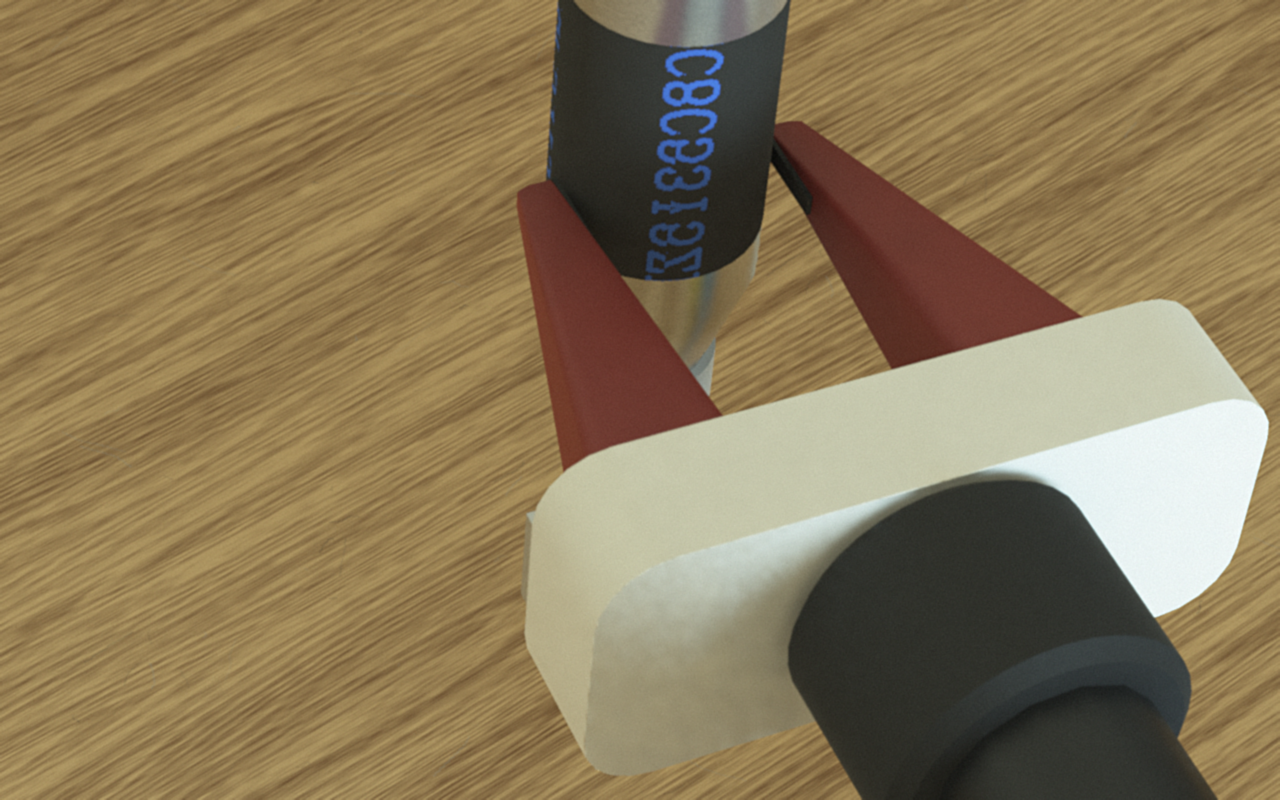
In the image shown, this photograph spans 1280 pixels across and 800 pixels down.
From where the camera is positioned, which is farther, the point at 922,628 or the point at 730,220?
the point at 730,220

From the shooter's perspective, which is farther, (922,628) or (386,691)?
(386,691)

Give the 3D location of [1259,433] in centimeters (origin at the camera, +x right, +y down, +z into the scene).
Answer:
(10.8, 0.6, 63.5)

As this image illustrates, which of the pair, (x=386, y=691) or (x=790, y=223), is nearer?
(x=386, y=691)

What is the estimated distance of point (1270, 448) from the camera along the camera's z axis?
1.107 metres

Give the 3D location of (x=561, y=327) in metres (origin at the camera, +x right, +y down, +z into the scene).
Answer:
(-0.014, -0.013, 0.652)

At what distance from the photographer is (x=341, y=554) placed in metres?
1.077

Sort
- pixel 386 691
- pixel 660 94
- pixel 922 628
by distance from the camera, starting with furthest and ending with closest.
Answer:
pixel 386 691 → pixel 660 94 → pixel 922 628

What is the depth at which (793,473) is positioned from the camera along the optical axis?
1.985ft

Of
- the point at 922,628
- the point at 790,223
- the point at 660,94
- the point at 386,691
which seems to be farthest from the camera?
the point at 790,223

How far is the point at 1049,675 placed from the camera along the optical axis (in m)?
0.581

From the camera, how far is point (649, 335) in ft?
2.131

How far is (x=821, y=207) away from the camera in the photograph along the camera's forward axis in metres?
0.688

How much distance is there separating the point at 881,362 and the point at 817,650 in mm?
530

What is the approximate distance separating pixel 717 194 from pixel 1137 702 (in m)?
0.141

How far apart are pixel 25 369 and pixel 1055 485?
0.571m

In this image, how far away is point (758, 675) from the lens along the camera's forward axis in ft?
2.045

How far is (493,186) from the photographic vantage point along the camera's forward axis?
3.889 ft

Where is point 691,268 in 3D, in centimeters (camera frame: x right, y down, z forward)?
(1.0, -2.5, 69.1)

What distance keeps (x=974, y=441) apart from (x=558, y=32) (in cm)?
11.8

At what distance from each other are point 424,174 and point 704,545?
610mm

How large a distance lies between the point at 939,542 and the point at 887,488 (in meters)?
0.014

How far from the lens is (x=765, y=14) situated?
65.4 centimetres
